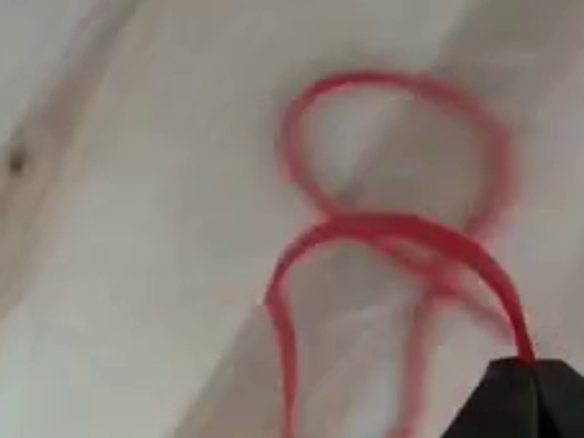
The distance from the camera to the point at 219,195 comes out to 15.1 cm.
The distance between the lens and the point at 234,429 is 16.5 cm.
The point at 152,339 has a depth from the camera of 15.8 cm.
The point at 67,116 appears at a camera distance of 14.5 cm.
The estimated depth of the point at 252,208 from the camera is 15.2 cm.
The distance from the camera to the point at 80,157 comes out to 14.7 cm.
